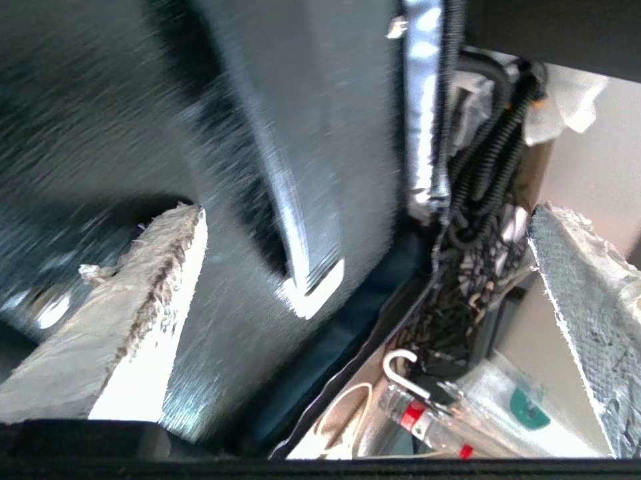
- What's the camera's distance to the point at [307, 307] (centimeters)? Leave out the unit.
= 20.3
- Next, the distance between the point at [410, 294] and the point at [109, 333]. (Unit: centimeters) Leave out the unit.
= 20.5
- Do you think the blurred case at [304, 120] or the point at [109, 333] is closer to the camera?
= point at [109, 333]
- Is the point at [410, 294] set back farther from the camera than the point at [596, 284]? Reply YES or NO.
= YES
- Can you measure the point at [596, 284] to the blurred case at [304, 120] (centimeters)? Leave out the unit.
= 9.6
